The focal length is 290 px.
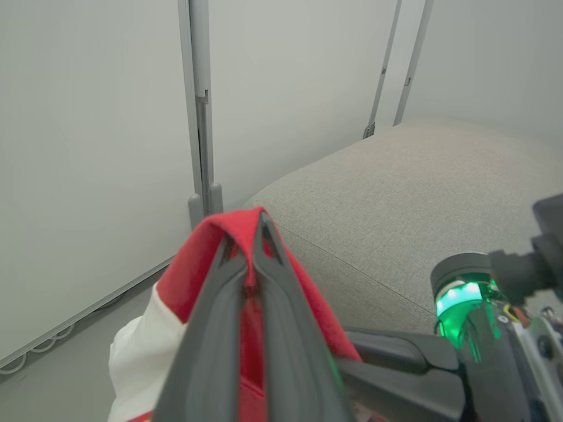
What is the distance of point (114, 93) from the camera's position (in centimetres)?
49.0

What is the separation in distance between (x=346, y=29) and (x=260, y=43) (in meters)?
0.463

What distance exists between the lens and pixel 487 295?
5.70 inches

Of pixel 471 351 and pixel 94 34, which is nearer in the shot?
pixel 471 351

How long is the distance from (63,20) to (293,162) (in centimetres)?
80.9

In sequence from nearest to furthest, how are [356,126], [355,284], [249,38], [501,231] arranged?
[355,284] < [501,231] < [249,38] < [356,126]

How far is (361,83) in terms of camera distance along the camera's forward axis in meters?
1.281

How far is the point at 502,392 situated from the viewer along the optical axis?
0.350ft

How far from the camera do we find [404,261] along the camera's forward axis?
41.9 cm

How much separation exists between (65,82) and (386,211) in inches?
22.54

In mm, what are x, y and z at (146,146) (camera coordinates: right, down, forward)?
(-288, -137, 583)

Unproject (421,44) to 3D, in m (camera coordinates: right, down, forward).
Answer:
(0.611, -0.726, 1.261)

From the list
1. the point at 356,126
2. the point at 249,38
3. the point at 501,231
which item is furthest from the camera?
the point at 356,126

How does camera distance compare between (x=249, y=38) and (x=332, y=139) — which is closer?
(x=249, y=38)

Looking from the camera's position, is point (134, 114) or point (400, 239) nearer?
point (400, 239)

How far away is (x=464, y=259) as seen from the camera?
0.169m

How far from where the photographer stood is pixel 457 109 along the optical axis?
1.249 meters

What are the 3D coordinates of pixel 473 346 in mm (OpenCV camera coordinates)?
(83, 59, 130)

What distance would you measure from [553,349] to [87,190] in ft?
2.070

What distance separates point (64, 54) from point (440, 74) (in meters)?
1.366

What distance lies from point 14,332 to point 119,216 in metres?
0.293

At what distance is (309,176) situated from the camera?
63.1cm

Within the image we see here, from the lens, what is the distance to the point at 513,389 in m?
0.105
